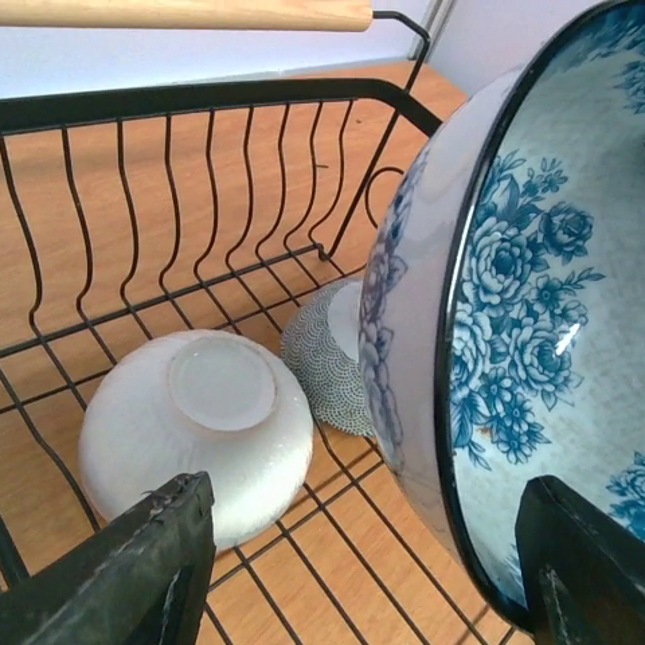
**Question:** How far are the tips of the gripper jaws from the dotted bowl at pixel 333,362? [millimetres] Roughly is fine.
**Answer:** ~223 mm

**Question:** In the approach direction, what's the distance between the fingertips and the upturned white bowl at pixel 196,438? [millimetres] Roughly is fine.
**Answer:** ~113 mm

**Question:** how far should the hand go to the side and up or down to be in front of the dish rack at pixel 151,97
[millimetres] Roughly is fine.
**Answer:** Left by 107 mm and up by 58 mm

**Question:** Determine the left-right offset of the upturned white bowl at pixel 196,438 from the fingertips. [millimetres] Roughly is fine.
**Answer:** Left by 75 mm

**Question:** depth from camera for the dish rack at pixel 151,97
[millimetres] Roughly is fine.
**Answer:** ~255 mm

